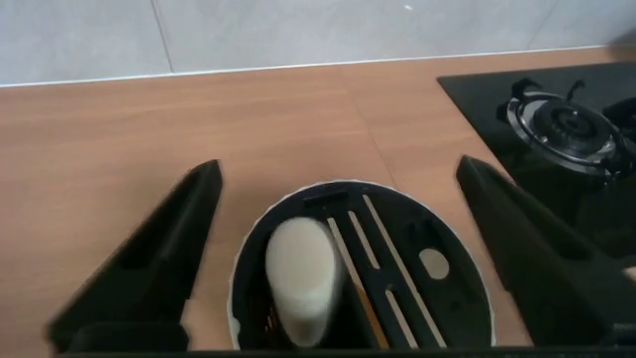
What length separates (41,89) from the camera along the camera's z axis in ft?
1.662

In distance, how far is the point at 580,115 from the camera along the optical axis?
598 mm

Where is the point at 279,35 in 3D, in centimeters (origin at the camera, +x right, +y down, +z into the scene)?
(-6.8, -26.6, 58.3)

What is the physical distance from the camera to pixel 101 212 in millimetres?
392

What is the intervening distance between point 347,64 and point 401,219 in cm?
53.7

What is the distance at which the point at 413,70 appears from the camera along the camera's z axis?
682 mm

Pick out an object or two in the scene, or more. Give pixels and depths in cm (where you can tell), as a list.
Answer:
- cream utensil handle [297, 278]
- black slotted lid [447, 297]: 17.1 cm
- round burner [567, 113]: 59.9 cm

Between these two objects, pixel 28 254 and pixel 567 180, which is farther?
pixel 567 180

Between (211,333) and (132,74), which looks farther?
(132,74)

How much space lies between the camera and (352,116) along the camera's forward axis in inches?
22.16

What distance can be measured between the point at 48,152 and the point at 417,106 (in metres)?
0.589

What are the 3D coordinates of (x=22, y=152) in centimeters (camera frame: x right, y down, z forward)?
(-39.7, -4.0, 43.1)

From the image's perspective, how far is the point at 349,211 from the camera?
0.656 ft

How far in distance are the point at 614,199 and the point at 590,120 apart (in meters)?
0.164

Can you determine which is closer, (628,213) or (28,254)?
(28,254)

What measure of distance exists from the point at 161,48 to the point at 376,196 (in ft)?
1.675

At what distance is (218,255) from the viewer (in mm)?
377

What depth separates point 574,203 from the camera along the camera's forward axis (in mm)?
496
